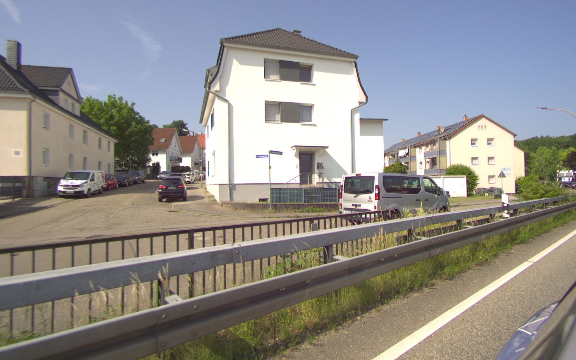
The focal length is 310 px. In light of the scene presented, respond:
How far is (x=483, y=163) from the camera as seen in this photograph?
44.8 metres

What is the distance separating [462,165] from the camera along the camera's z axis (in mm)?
38897

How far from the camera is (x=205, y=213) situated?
15466 mm

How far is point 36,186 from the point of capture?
2169 centimetres

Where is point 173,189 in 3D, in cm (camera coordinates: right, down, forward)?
(-748, 57, 1987)

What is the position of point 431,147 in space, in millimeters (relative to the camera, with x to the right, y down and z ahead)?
(23537, -5096, 50847)

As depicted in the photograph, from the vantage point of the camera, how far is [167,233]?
33.2 feet

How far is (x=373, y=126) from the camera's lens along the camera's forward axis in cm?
4415

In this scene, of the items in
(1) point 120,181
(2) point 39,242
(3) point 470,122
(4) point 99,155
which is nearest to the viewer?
(2) point 39,242

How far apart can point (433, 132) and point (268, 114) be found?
1753 inches

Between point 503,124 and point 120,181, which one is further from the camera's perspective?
point 503,124

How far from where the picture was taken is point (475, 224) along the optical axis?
6.20 meters

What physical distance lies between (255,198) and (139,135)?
4052cm

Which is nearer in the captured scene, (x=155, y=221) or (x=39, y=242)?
(x=39, y=242)

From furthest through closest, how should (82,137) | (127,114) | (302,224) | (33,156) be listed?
(127,114)
(82,137)
(33,156)
(302,224)

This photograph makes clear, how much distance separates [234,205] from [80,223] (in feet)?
23.9

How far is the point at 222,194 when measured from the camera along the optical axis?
19447 mm

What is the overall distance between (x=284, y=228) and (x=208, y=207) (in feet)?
26.2

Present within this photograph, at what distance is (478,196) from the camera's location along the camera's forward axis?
1341 inches

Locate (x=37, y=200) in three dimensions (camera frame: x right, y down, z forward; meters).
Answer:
(-16.94, 1.31, 20.39)

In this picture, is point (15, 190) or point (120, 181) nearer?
point (15, 190)

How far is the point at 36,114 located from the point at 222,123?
14.6 metres

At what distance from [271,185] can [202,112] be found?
10353 mm
